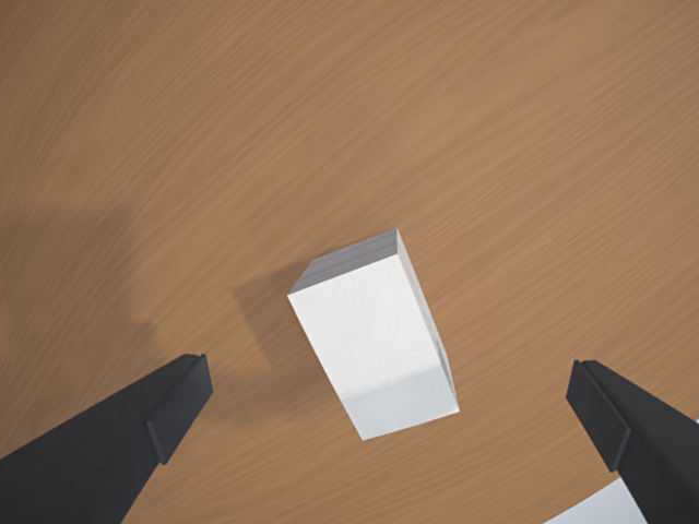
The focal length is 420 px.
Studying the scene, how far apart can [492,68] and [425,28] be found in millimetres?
25

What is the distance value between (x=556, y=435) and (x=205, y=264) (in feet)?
0.531

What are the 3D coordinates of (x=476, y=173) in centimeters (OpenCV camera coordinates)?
(4.2, -3.0, 13.1)

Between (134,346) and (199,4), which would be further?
(134,346)

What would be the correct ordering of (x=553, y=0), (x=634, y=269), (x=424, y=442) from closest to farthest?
(x=553, y=0)
(x=634, y=269)
(x=424, y=442)

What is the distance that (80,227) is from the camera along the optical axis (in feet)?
0.502

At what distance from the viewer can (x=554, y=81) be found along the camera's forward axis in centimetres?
11.9

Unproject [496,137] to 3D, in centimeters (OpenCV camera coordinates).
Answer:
(4.8, -4.1, 12.7)

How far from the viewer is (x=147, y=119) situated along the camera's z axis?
0.138 metres

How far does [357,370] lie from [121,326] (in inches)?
4.44

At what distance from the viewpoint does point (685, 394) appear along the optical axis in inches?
5.71

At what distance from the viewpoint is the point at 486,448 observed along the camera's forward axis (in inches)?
6.33

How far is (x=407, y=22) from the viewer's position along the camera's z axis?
120mm

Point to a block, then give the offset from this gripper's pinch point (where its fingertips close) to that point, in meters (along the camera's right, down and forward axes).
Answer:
(376, 335), offset (-0.002, -0.008, 0.020)

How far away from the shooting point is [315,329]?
0.113 m

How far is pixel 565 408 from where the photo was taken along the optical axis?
15.2 cm

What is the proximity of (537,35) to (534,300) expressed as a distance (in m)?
0.094

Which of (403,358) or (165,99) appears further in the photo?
(165,99)
